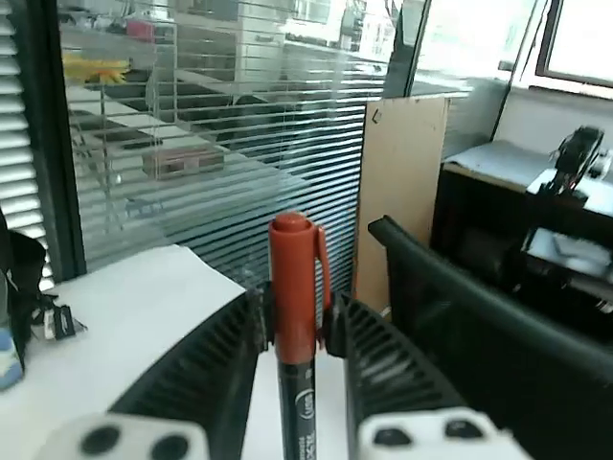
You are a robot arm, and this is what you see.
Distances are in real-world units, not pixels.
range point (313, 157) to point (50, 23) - 688 mm
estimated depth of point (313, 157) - 1159 mm
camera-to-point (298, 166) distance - 1125 mm
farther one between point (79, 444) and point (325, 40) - point (325, 40)
